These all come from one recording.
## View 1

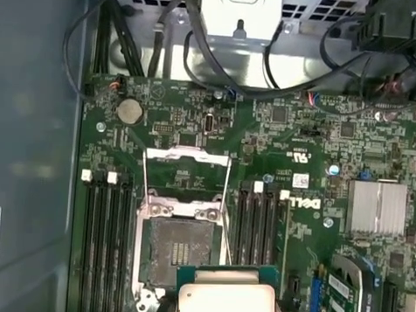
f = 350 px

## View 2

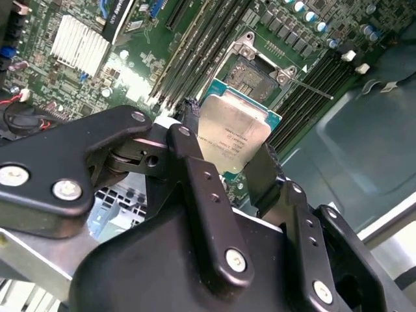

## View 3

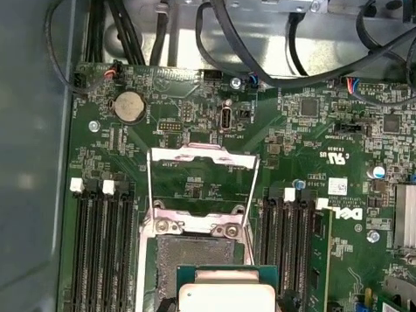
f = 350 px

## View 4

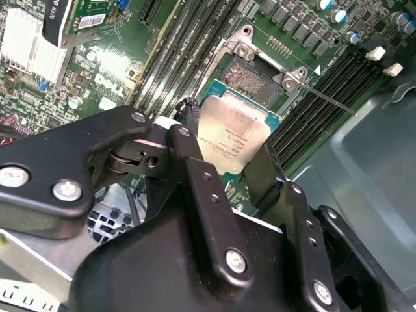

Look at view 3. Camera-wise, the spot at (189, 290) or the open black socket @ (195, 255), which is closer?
spot at (189, 290)
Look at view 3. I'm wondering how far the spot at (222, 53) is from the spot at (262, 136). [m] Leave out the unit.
0.069
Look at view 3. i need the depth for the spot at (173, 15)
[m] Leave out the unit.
0.258
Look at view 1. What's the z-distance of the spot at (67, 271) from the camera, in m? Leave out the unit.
0.285
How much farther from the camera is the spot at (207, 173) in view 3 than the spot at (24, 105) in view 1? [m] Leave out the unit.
0.040
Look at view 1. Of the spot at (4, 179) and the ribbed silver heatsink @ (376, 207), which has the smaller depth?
spot at (4, 179)
